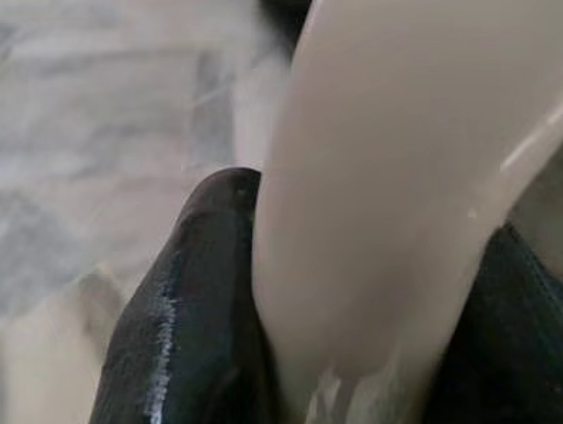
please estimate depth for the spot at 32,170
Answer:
Approx. 35.2 in
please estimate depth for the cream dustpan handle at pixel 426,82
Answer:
Approx. 3.0 in
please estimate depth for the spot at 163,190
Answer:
Approx. 35.5 in
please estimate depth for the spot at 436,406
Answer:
Approx. 2.5 in
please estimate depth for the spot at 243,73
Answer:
Approx. 41.3 in
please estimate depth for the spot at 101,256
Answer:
Approx. 33.0 in
